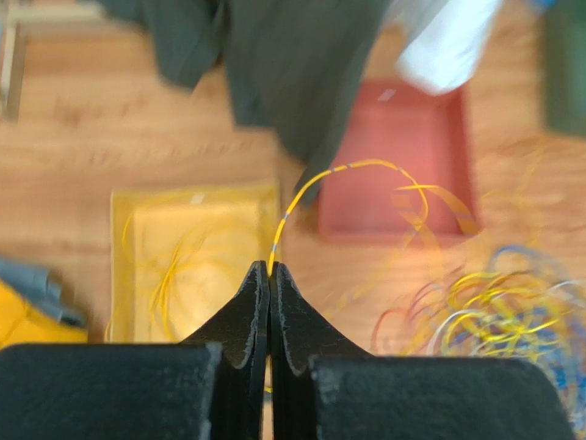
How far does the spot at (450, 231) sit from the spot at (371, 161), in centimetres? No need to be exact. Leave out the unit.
13

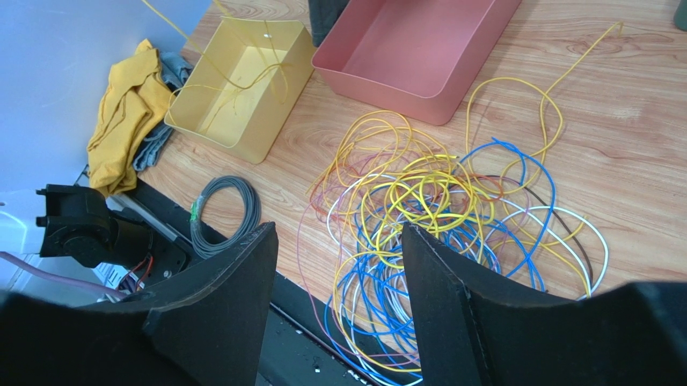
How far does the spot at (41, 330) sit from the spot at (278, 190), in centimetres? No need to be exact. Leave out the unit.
43

